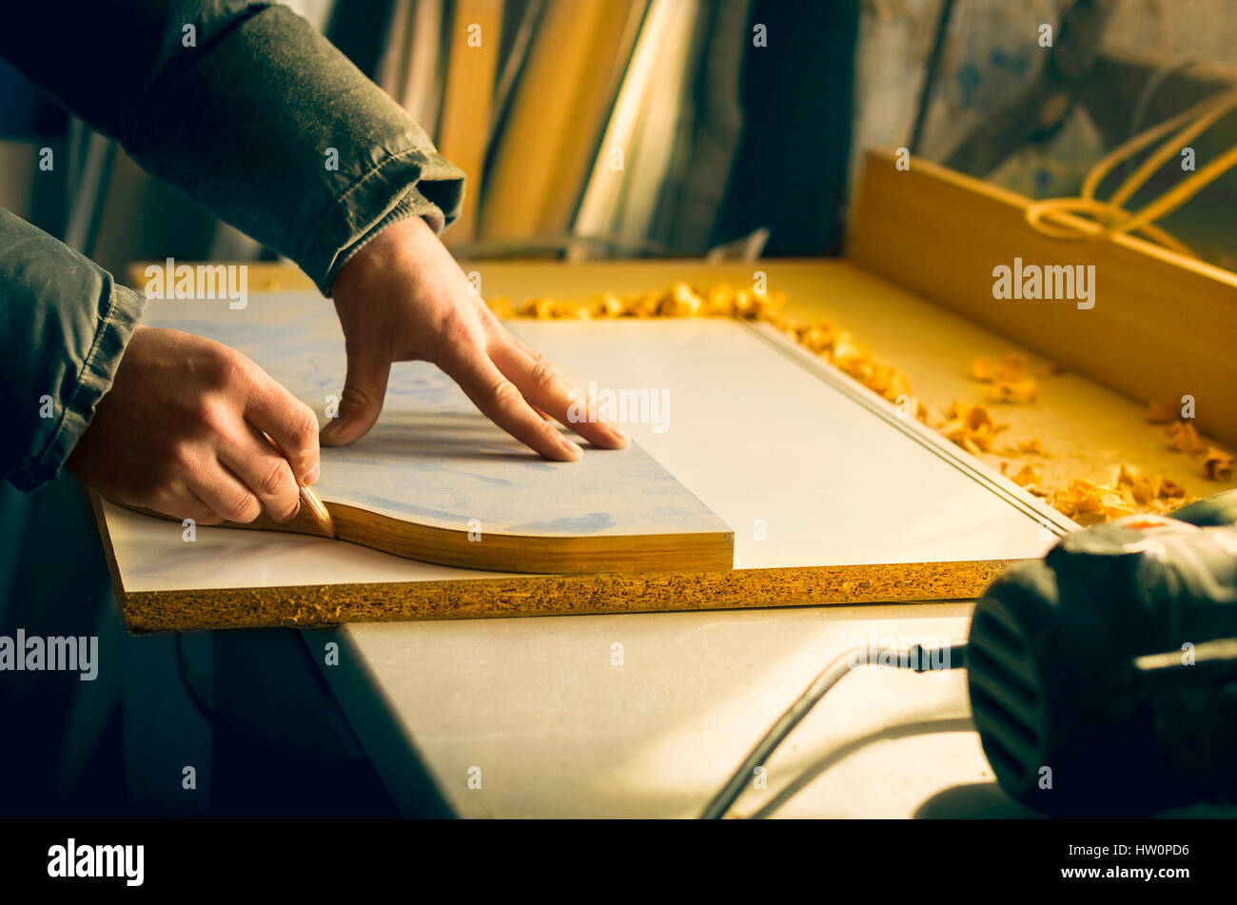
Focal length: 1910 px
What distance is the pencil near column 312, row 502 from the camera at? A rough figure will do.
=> roughly 37 in
